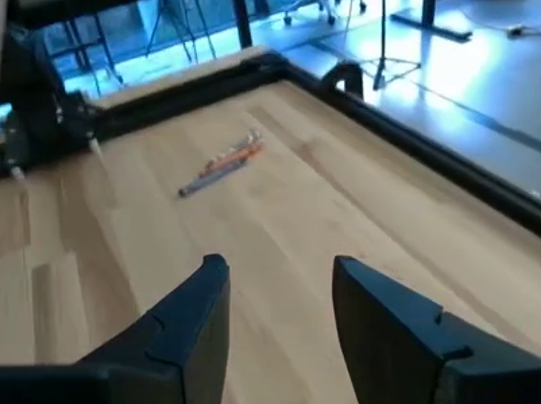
the grey-blue crayon seen at [230, 167] distance (gripper tips): 41.7 centimetres
